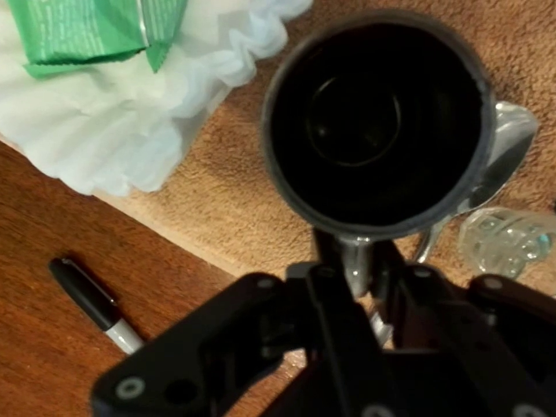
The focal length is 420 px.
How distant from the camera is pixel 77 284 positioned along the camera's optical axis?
0.238 meters

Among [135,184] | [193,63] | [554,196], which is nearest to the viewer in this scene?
[193,63]

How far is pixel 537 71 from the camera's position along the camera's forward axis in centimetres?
21.1

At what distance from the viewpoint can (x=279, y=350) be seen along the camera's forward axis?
0.123 m

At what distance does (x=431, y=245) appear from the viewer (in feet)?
0.743

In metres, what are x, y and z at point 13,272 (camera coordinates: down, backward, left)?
(0.038, -0.248, 0.157)

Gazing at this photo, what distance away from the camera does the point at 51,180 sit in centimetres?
23.4

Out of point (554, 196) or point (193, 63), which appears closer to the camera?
point (193, 63)

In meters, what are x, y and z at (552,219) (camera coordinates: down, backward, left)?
(0.005, -0.187, -0.119)

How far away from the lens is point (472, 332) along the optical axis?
0.307 feet

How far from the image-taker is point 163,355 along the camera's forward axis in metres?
0.090

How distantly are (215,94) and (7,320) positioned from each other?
7.94 inches

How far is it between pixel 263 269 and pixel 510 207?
135 mm

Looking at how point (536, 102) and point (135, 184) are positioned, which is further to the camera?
point (536, 102)

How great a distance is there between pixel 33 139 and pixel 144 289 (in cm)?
10.5

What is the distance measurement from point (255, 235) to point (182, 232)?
4.1 cm

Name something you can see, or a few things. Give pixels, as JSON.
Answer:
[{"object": "upright cup", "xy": [377, 124]}]

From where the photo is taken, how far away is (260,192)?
0.227 meters
